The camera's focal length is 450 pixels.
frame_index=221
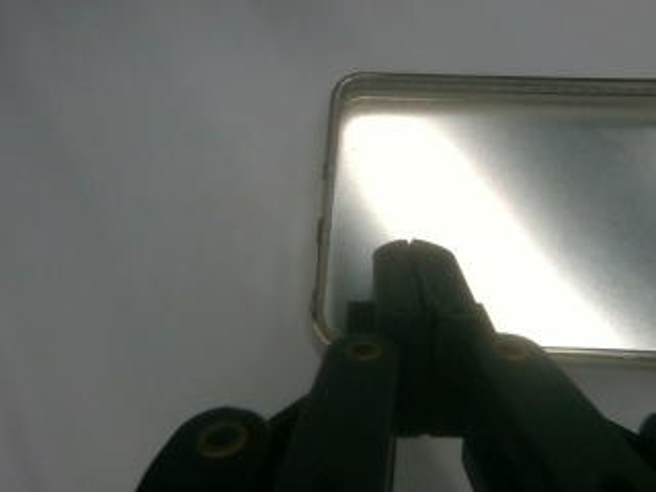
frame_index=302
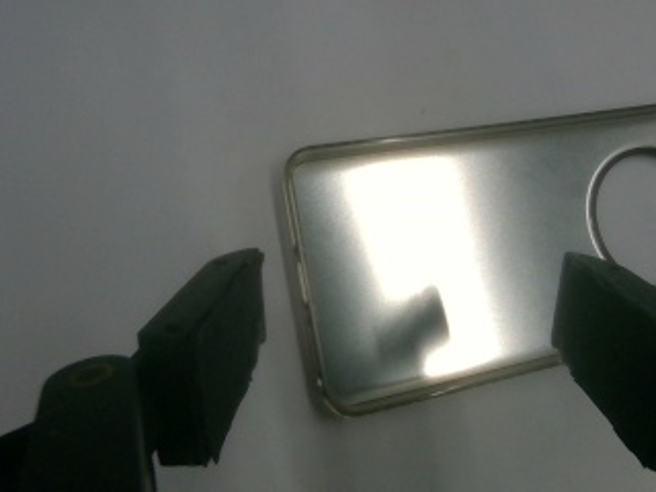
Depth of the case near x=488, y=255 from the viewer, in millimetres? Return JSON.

{"answer_mm": 145}

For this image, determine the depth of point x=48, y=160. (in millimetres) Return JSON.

{"answer_mm": 135}

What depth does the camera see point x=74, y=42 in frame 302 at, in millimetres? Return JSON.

{"answer_mm": 141}

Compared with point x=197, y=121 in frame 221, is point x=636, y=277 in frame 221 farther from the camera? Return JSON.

{"answer": false}

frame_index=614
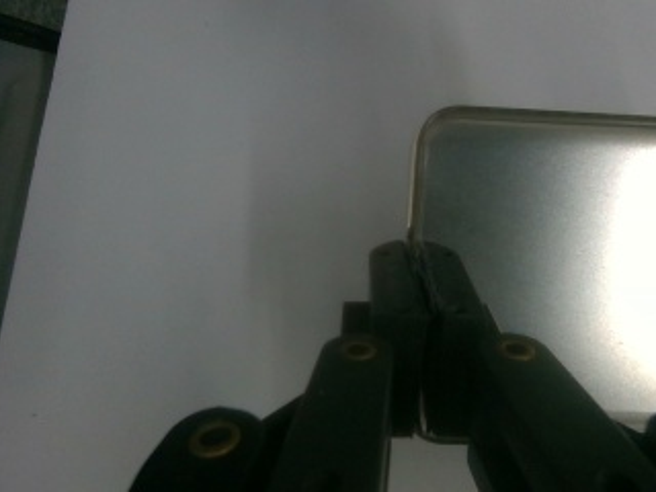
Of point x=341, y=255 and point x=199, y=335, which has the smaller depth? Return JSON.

{"answer": "point x=199, y=335"}

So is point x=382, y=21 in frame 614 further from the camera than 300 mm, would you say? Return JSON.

{"answer": false}

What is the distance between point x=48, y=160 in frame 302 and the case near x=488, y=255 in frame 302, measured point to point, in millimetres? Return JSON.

{"answer_mm": 137}

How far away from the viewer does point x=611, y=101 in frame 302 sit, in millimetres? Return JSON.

{"answer_mm": 160}

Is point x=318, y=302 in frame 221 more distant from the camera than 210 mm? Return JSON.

{"answer": false}

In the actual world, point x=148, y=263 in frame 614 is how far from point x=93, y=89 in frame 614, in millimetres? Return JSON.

{"answer_mm": 65}

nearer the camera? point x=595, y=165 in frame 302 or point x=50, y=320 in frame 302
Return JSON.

{"answer": "point x=50, y=320 in frame 302"}

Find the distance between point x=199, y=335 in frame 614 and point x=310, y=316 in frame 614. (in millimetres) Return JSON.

{"answer_mm": 37}

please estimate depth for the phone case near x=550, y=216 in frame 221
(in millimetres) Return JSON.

{"answer_mm": 121}

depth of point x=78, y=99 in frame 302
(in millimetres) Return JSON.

{"answer_mm": 139}

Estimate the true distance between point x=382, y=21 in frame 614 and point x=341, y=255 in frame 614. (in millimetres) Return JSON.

{"answer_mm": 122}

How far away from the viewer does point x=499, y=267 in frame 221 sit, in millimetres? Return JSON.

{"answer_mm": 117}

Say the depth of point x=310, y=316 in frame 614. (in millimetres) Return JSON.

{"answer_mm": 160}

